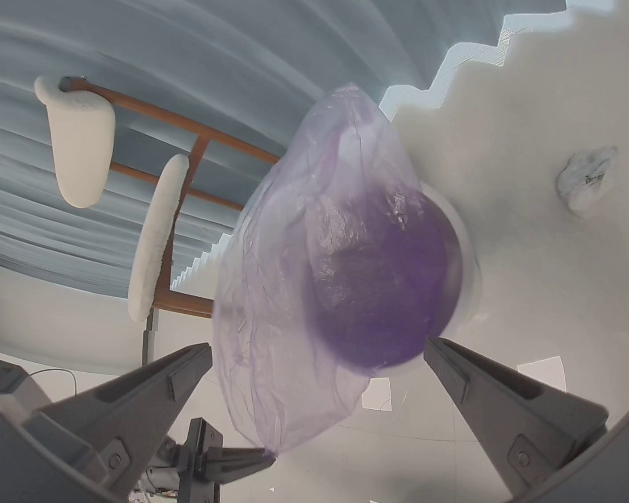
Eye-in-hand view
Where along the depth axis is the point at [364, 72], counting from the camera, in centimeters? The point at [364, 72] sits about 48.0 cm away.
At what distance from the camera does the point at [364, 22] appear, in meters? About 0.322 m from the camera.
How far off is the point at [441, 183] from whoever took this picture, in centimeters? Roughly 42.9 cm from the viewpoint.
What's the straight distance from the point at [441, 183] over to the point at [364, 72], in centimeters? My estimate is 35.0 cm.
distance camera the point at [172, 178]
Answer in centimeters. The camera is 38.4 cm from the point at [172, 178].
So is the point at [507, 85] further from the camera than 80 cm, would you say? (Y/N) N.
